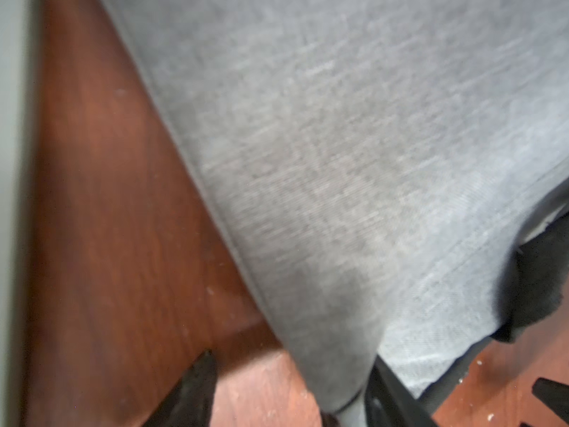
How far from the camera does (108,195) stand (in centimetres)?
8.0

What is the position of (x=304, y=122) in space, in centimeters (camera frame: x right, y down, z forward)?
(0.6, -2.7, 7.5)

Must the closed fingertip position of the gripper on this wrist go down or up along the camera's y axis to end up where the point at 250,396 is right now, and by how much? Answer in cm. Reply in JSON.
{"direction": "down", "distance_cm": 2.5}

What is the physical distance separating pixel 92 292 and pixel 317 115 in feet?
0.303

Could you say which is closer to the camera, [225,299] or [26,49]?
[26,49]

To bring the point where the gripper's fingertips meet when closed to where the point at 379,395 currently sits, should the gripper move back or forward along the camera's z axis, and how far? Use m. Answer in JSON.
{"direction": "back", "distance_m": 0.021}

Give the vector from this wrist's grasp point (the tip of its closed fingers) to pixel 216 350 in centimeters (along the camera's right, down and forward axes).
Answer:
(-3.1, 0.1, 0.5)

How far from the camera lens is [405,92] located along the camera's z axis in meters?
0.080

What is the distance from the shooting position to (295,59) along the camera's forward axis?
7.1cm

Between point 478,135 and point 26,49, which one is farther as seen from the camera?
point 478,135

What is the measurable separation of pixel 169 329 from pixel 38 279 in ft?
0.140

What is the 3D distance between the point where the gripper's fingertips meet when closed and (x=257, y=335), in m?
0.018

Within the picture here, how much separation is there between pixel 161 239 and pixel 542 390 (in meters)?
0.241

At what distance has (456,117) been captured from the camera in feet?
0.281

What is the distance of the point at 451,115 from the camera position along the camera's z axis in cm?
8.5

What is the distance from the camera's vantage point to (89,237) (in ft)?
0.262

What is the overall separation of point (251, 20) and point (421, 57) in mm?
56

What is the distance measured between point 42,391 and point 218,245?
0.234 ft

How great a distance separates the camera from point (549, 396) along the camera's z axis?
0.145m

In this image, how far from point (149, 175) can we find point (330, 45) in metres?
0.070

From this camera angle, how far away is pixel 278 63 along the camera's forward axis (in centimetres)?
7.1

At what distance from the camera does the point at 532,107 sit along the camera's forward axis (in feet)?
0.308

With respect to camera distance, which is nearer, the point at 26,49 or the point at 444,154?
the point at 26,49

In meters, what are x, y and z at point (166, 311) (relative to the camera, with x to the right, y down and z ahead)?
(-0.045, 0.035, 0.091)

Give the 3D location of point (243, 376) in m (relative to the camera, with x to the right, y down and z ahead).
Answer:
(-0.018, 0.067, 0.105)
